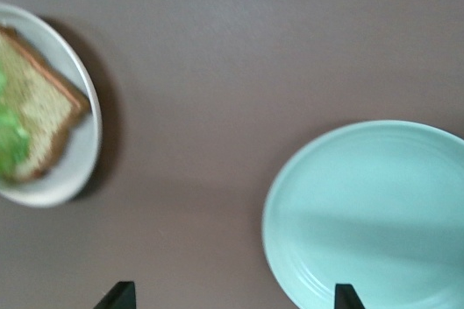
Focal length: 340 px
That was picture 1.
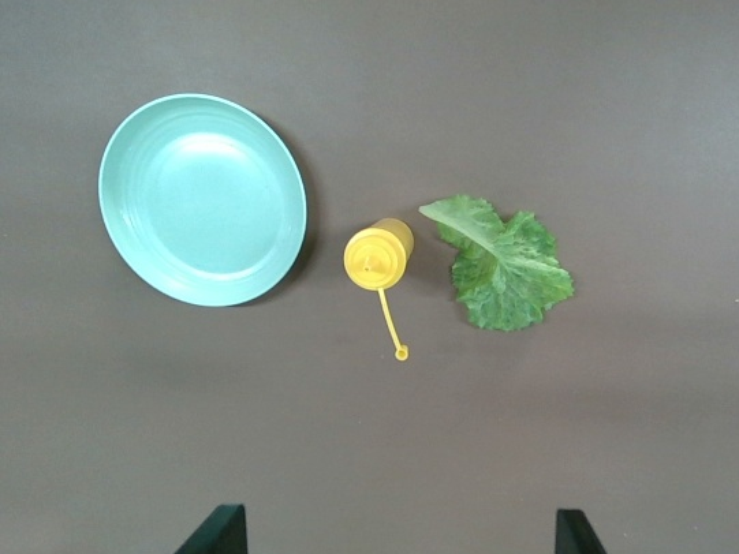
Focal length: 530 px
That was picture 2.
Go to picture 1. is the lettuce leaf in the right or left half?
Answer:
Left
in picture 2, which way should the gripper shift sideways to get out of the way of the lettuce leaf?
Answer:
Left
